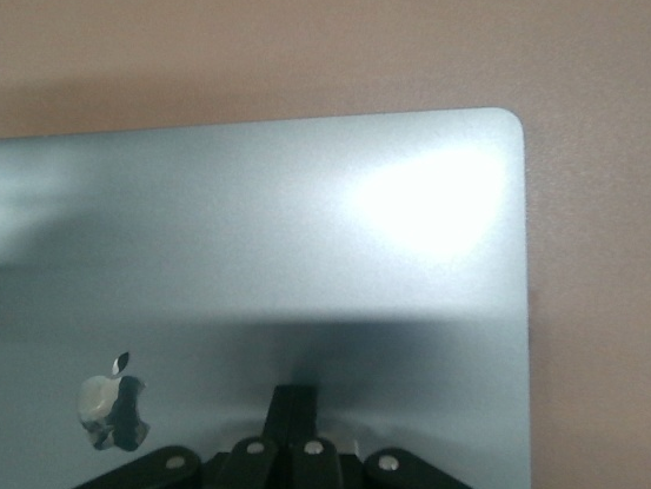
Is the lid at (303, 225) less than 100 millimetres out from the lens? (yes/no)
no
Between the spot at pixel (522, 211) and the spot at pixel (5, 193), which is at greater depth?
Of the spot at pixel (522, 211) and the spot at pixel (5, 193), the one with the larger depth is the spot at pixel (5, 193).
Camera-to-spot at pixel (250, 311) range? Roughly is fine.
From the lens, the spot at pixel (250, 311) is about 160 millimetres away.
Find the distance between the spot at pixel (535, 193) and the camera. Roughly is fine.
The spot at pixel (535, 193) appears at a camera distance of 161 millimetres.
